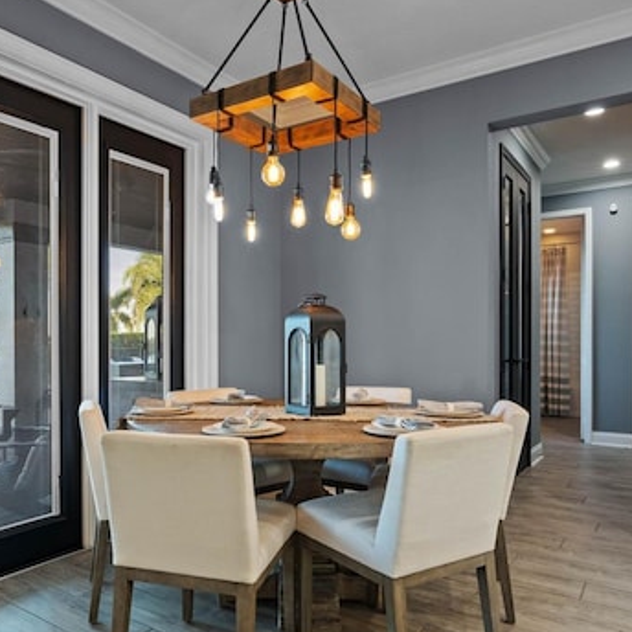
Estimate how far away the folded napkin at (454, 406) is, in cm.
247.3
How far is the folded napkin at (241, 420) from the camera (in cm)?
210.5
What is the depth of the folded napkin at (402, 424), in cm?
208.0
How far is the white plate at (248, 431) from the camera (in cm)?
198.2
